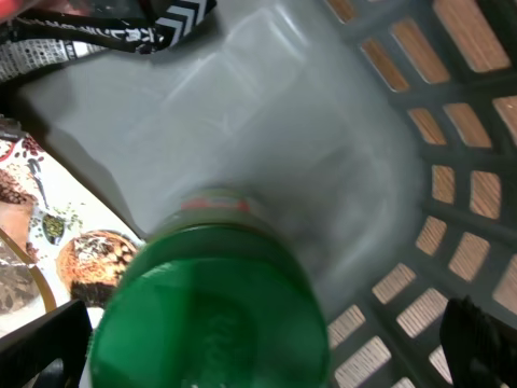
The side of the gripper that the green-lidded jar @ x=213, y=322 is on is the left.
